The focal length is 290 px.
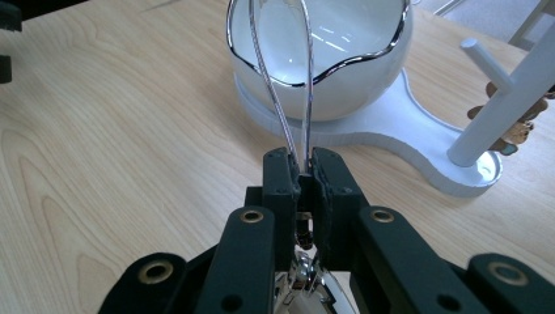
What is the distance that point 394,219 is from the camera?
0.071 metres

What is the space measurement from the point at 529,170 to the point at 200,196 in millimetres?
263

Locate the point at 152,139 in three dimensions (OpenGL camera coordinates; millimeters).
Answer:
(-104, 15, -239)

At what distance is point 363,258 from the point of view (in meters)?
0.074

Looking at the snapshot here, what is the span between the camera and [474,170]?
212mm

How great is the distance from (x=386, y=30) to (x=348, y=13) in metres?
0.047

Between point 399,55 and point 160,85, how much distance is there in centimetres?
21.6

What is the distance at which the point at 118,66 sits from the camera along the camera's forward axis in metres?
0.294

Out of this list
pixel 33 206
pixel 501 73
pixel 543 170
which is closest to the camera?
pixel 501 73

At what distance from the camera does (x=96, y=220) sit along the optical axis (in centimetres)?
19.5

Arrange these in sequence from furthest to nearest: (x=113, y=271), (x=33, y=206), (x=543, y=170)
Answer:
(x=543, y=170)
(x=33, y=206)
(x=113, y=271)

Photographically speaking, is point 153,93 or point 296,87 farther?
point 153,93

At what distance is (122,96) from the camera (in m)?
0.269

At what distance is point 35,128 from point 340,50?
10.59 inches

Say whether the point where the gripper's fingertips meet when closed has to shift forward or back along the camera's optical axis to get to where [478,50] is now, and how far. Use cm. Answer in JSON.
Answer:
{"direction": "forward", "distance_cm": 3.1}

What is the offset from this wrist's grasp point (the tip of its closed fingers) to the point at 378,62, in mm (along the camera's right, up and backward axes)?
(52, 63, -57)

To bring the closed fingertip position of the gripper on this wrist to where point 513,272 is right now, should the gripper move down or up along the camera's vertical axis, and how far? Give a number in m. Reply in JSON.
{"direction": "down", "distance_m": 0.016}

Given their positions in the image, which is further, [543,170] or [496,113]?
[543,170]

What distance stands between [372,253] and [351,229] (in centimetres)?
1.4

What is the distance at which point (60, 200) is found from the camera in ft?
0.665

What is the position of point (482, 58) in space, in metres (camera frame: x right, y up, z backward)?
(0.106, 0.051, -0.146)

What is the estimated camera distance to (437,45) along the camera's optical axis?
0.335 metres

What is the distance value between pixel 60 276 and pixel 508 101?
291 mm

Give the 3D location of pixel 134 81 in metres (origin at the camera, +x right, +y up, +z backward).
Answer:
(-0.141, 0.074, -0.281)

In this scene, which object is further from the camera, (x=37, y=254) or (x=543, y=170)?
(x=543, y=170)

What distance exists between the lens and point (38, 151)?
228mm

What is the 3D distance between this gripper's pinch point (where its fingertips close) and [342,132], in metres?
0.129
